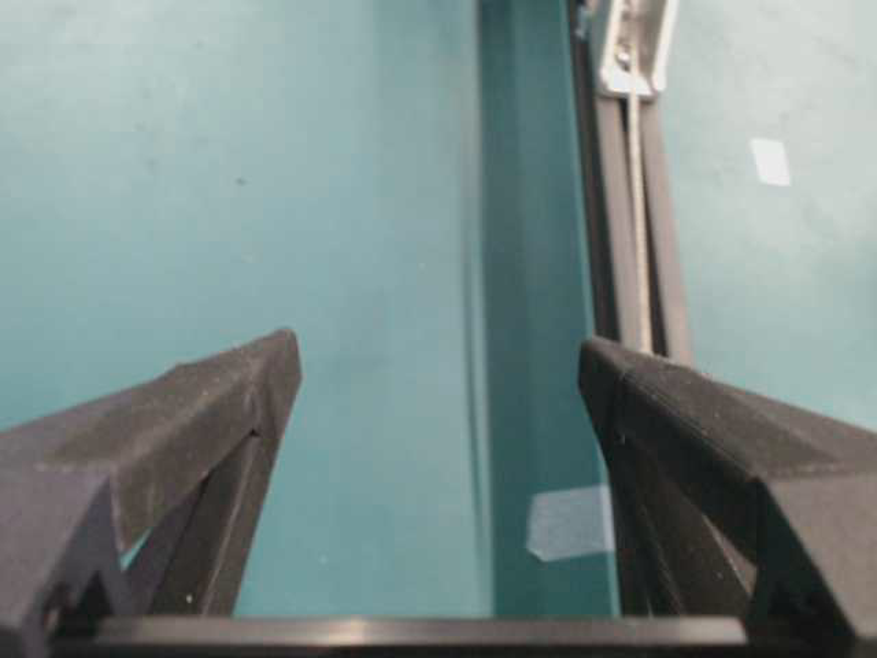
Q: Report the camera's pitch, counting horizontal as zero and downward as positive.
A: 63°.
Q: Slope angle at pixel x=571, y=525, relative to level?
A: 1°.
